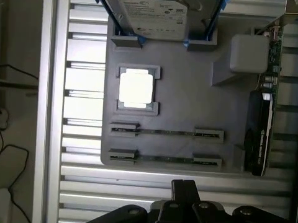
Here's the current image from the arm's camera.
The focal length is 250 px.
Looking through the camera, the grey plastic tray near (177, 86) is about 32.3 centimeters away.
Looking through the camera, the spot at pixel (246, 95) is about 31.4 centimeters away.
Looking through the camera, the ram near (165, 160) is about 32.8 centimeters away.
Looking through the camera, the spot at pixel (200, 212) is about 10.0 centimeters away.
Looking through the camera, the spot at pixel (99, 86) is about 34.2 centimeters away.
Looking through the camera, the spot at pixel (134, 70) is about 31.8 centimeters away.
